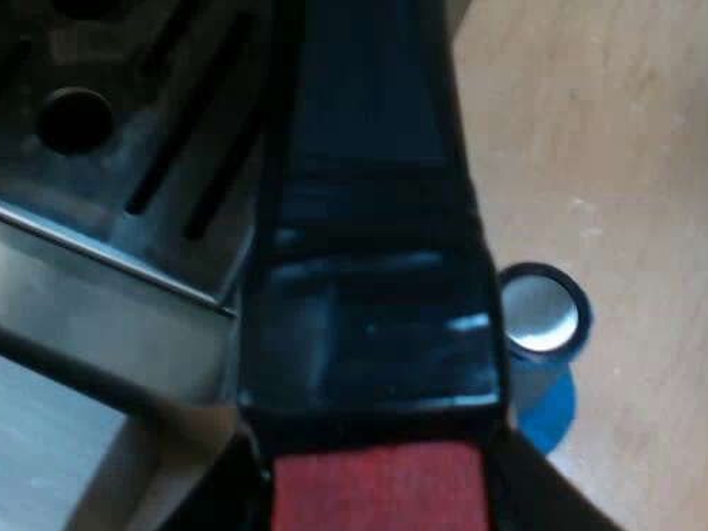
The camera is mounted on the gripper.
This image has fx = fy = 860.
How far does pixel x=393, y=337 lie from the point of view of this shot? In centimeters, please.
Its depth is about 8.4 cm.
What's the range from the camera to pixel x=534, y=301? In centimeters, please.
19.4 cm.
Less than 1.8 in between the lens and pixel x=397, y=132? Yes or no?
No.
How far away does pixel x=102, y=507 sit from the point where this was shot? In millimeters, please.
It's about 205 mm away.
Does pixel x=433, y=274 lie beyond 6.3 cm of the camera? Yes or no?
Yes.
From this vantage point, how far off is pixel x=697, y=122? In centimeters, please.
The depth is 29.9 cm.
